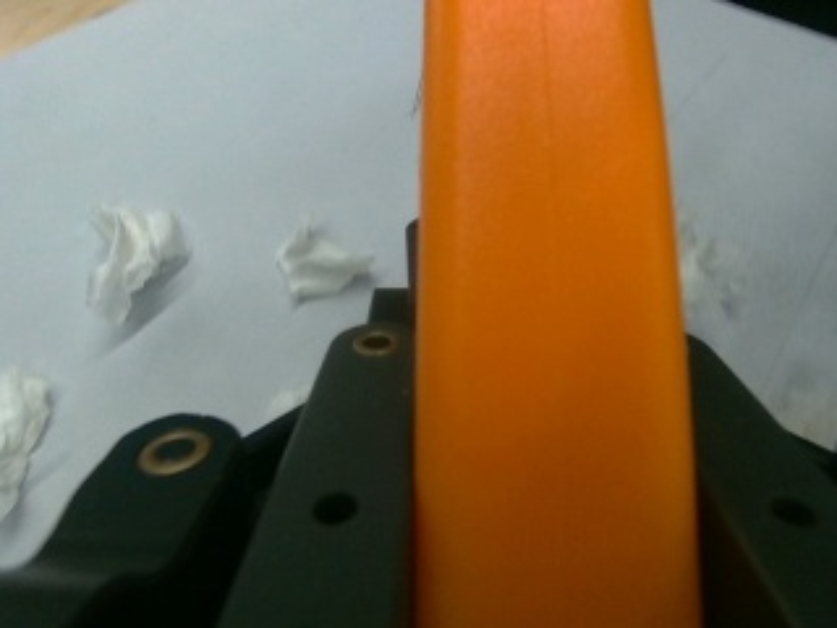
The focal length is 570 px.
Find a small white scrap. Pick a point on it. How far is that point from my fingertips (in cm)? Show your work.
Where the fingertips would meet: at (475, 289), depth: about 10.8 cm
Small white scrap: at (320, 268), depth: about 22.0 cm
Forward = object depth - fingertip depth = 22.0 - 10.8 = 11.2 cm
Right of the fingertips: about -5.5 cm
Down from the fingertips: about -1.3 cm
Total distance = sqrt(forward^2 + right^2 + down^2) = sqrt(11.2^2 + (-5.5)^2 + (-1.3)^2) = 12.5 cm
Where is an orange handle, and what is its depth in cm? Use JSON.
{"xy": [555, 503], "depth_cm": 6.0}
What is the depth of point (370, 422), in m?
0.073
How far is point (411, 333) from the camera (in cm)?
9.5
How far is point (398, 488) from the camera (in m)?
0.062
